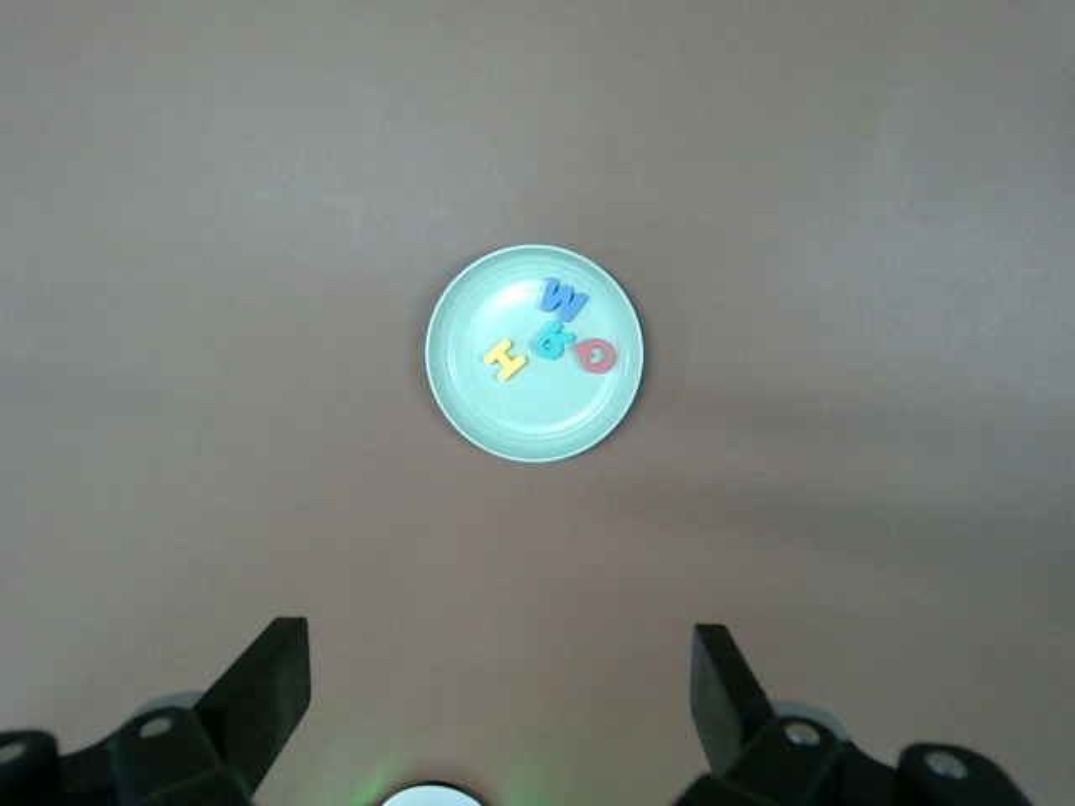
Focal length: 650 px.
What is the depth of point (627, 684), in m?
0.678
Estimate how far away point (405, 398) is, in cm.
63.6
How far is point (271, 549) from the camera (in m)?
0.671
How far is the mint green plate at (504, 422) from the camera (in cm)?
59.6
